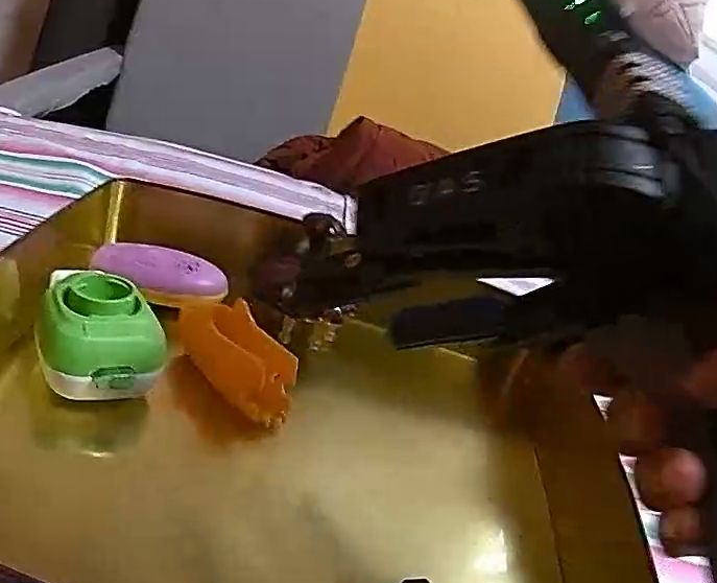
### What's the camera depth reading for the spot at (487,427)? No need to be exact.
337 mm

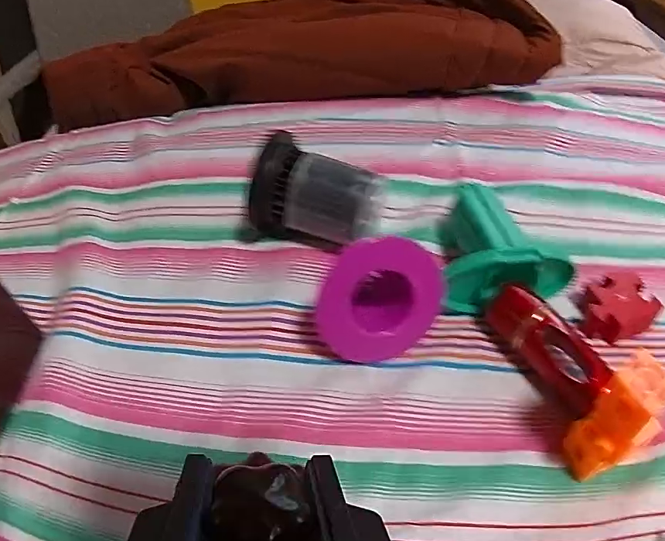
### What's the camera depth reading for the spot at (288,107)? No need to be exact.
369 mm

